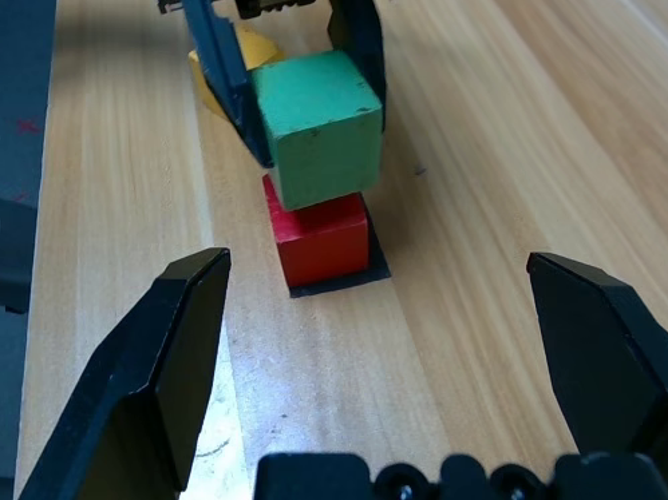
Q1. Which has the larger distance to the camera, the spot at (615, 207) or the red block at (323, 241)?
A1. The spot at (615, 207), by depth.

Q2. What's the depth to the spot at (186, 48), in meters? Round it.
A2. I'd say 0.36m.

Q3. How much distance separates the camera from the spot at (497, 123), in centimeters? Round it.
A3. Estimated at 30cm.

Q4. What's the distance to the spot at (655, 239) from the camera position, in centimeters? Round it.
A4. Depth: 25cm.

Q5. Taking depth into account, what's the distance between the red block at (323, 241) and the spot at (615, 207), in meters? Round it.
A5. My estimate is 0.15m.

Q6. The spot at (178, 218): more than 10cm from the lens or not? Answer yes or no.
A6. Yes.

